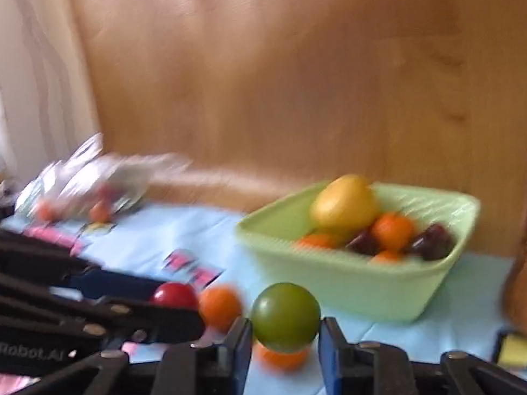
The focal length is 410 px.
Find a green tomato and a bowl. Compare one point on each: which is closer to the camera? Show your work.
Green tomato: at (286, 324), depth ≈ 13.6 cm
Bowl: at (368, 285), depth ≈ 25.4 cm
Compare the depths: 13.6 < 25.4
Answer: green tomato
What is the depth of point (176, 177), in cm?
57.1
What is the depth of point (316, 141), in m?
0.454
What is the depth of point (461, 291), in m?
0.288
